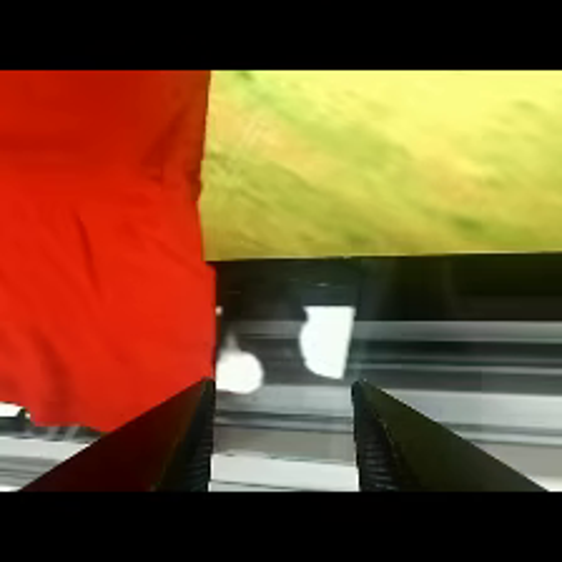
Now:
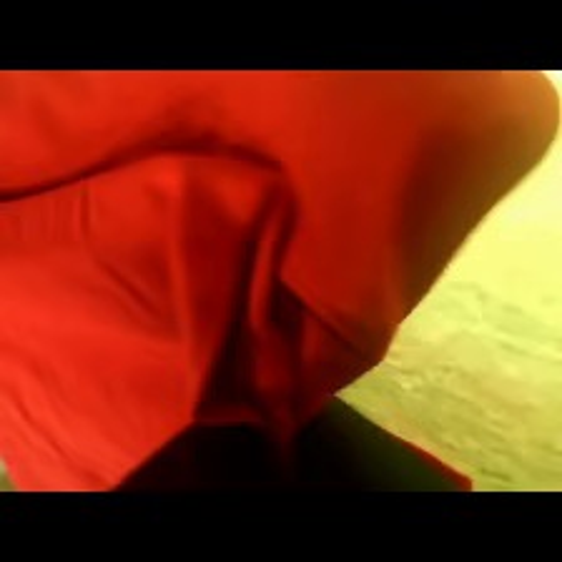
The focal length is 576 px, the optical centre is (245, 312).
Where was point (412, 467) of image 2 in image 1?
on the gripper
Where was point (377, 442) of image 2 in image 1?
on the gripper
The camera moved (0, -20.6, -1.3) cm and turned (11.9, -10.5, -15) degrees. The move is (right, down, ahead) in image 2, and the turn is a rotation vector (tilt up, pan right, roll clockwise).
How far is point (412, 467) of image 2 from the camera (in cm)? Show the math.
In image 1: it moves with the camera, so can't triangulate
Depth by eye ≈ 10.8 cm
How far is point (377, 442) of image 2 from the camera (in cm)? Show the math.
In image 1: it moves with the camera, so can't triangulate
Depth by eye ≈ 12.0 cm
